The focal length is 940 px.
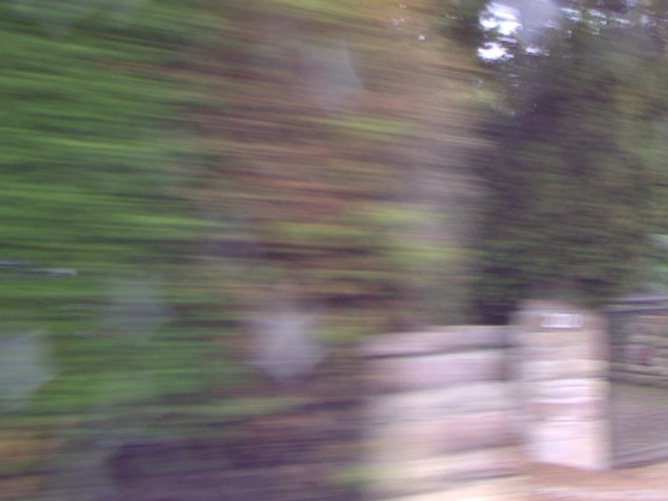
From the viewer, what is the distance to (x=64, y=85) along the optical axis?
2822 mm

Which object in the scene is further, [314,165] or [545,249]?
[545,249]

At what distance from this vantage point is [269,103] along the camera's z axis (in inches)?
132

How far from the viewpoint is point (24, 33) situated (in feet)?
8.96

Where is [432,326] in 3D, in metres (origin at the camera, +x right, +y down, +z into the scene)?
(0.40, 0.29, 3.74)

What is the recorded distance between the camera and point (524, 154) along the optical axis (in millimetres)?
7447

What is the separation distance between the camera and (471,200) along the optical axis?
7556mm

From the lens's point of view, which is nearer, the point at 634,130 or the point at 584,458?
the point at 584,458

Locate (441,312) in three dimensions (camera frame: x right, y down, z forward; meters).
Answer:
(0.46, 0.26, 4.01)

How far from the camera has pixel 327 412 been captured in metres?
3.52

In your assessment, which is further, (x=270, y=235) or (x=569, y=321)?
(x=569, y=321)

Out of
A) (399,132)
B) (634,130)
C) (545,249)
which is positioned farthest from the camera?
(634,130)

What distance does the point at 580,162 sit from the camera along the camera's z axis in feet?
24.7

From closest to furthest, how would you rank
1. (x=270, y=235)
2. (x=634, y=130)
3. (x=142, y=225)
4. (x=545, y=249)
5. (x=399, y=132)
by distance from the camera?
(x=142, y=225), (x=270, y=235), (x=399, y=132), (x=545, y=249), (x=634, y=130)

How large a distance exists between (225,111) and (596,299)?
18.3ft

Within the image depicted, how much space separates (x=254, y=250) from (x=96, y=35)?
89cm

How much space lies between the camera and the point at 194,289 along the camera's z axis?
10.2 feet

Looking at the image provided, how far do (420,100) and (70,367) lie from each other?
1.77m

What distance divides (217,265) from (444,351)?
1091 mm

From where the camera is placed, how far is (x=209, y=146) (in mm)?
3247

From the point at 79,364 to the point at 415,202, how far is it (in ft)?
4.68

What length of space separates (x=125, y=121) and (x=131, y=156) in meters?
0.10

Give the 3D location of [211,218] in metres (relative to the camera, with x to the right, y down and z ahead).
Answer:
(-0.40, -0.10, 3.19)
